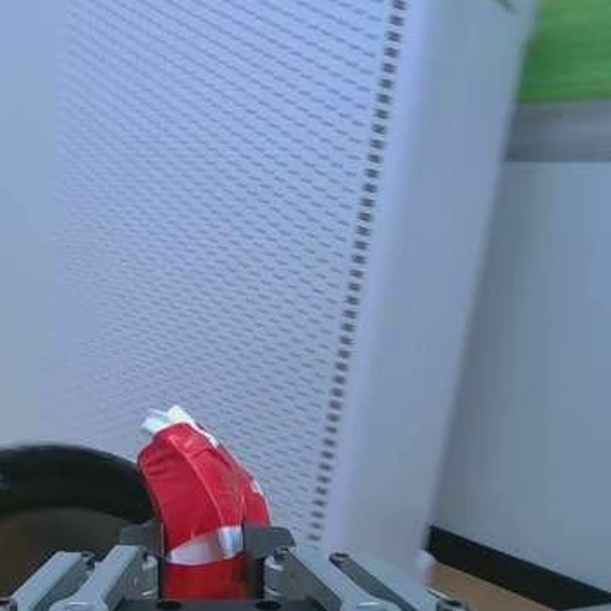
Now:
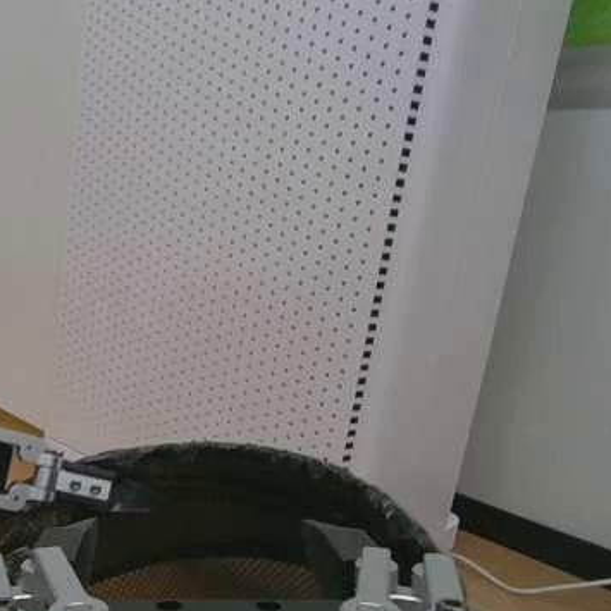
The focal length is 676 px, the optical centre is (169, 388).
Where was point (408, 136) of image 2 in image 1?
[362, 218]
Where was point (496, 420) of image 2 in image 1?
[466, 455]
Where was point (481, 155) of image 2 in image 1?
[433, 227]
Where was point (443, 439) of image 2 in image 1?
[409, 487]
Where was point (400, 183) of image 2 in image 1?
[356, 261]
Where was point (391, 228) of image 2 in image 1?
[349, 302]
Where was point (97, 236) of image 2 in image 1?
[76, 295]
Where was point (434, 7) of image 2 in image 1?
[382, 101]
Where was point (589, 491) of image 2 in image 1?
[555, 523]
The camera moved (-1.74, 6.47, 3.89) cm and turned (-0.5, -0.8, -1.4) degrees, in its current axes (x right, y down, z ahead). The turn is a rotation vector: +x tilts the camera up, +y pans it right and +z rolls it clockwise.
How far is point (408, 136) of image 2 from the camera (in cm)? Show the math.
Match in image 1: (362, 218)
Lens distortion: small
Corrected for the turn = (362, 218) rotated by (0.5, 0.8, 1.4) degrees = (377, 216)
Disparity in y = 216 - 136 = 80 px
Pixels from centre = 216 - 388 = -172 px
Depth = (focal length × move down - pixels from centre × move ahead) / disparity = (676 × 6.47 - (-172) × 3.89) / 80 = (4373.72 - (-669.08)) / 80 = 5042.8 / 80 = 63.0 cm
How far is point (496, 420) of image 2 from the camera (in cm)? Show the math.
Match in image 1: (466, 455)
Lens distortion: small
Corrected for the turn = (466, 455) rotated by (0.5, 0.8, 1.4) degrees = (475, 457)
Disparity in y = 457 - 420 = 37 px
Pixels from centre = 457 - 388 = 69 px
Depth = (focal length × move down - pixels from centre × move ahead) / disparity = (676 × 6.47 - 69 × 3.89) / 37 = (4373.72 - 268.41) / 37 = 4105.31 / 37 = 111.0 cm
